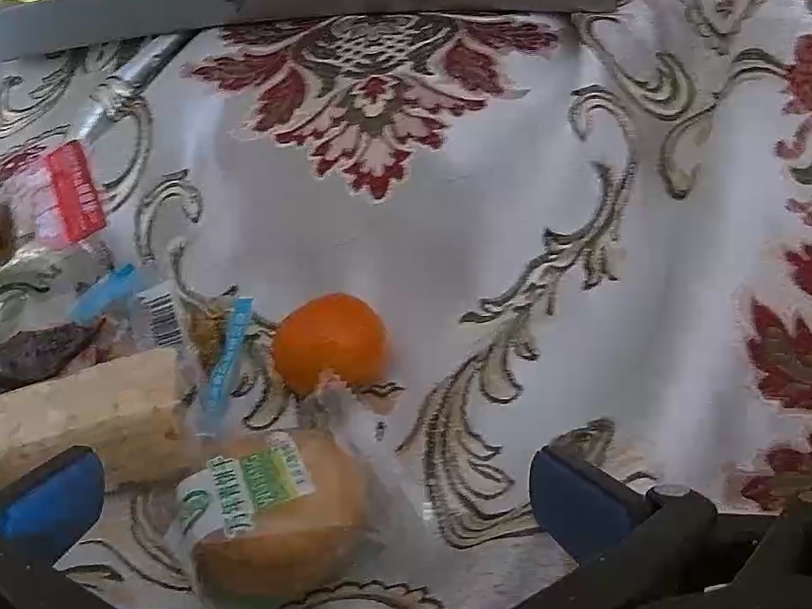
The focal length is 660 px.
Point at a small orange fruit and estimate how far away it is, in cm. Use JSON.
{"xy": [335, 332], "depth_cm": 20.8}
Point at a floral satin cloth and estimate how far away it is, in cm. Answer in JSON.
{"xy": [703, 236], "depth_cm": 18.3}
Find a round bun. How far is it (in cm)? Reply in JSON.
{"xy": [301, 543], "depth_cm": 15.3}
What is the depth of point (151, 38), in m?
0.34
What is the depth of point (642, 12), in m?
0.26
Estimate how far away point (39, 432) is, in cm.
18.6
